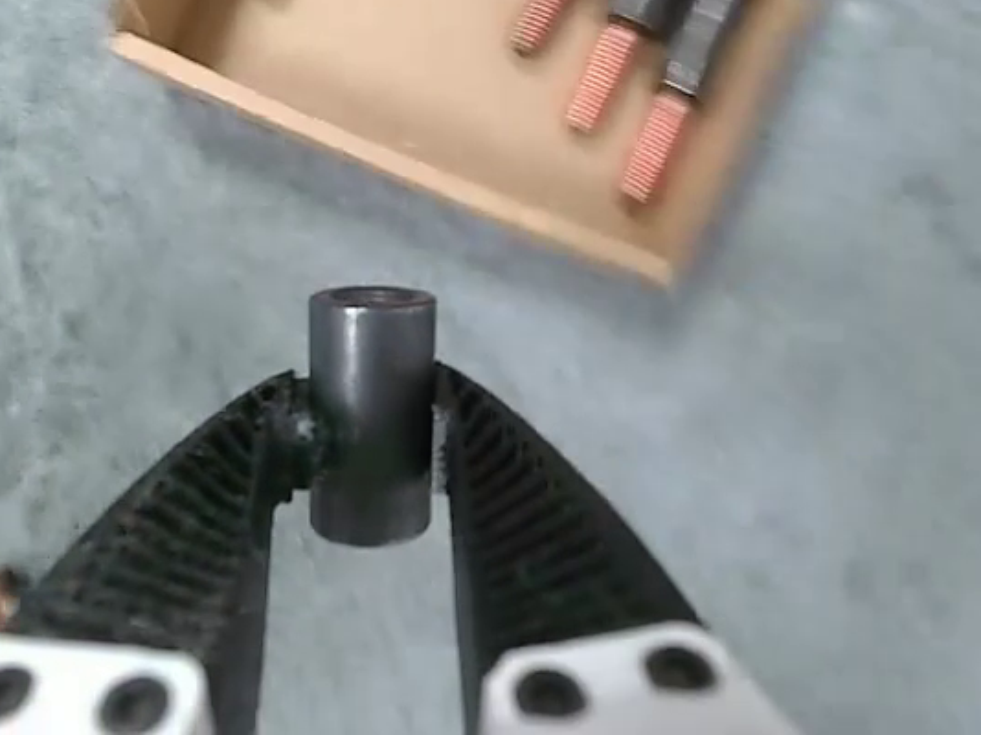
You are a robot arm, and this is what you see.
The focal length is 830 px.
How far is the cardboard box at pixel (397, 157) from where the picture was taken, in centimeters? 21.2 cm.
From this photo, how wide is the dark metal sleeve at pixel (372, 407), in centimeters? 1.8 cm.
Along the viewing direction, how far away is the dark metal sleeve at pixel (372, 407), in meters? 0.123 m.
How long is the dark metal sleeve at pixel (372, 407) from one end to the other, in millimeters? 39 mm.
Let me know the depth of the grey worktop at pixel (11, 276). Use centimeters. 24.5 cm.
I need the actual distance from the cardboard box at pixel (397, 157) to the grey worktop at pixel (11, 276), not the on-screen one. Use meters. 0.122 m.
